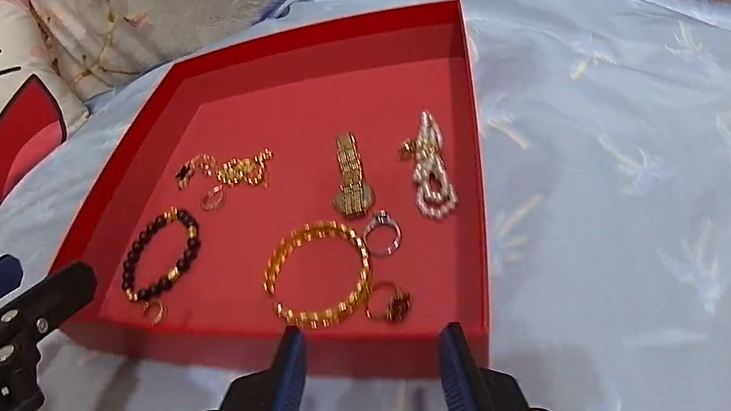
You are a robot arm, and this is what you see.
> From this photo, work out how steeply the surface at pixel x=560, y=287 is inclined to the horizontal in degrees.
About 0°
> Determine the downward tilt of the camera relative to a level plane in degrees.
About 43°
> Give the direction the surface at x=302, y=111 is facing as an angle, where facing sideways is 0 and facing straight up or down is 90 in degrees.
About 84°
